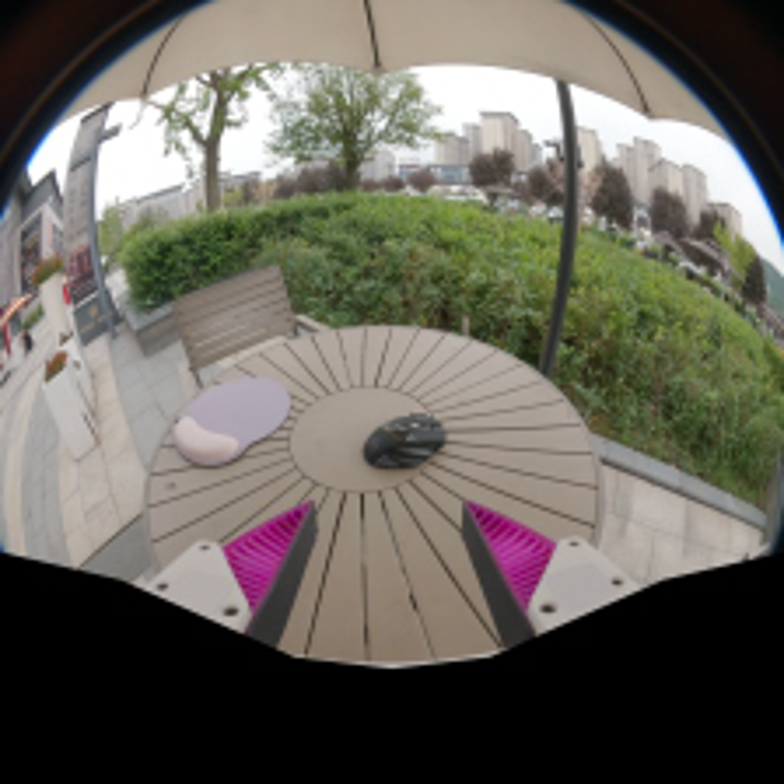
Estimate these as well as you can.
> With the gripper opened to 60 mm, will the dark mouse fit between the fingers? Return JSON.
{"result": false}
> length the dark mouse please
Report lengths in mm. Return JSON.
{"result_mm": 116}
